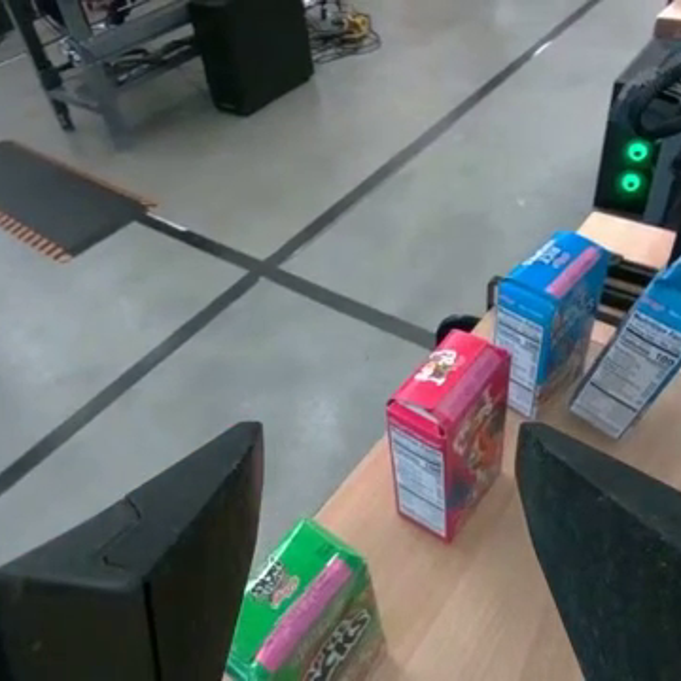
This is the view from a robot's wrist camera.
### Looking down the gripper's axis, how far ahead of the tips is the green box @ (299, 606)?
Estimated 11.2 cm.

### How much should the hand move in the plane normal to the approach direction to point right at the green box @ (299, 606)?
You'd move 2.9 cm left and 14.0 cm down.

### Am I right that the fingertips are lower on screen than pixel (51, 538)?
No.

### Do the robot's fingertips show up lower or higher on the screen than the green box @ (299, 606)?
The robot's fingertips are higher in the image.

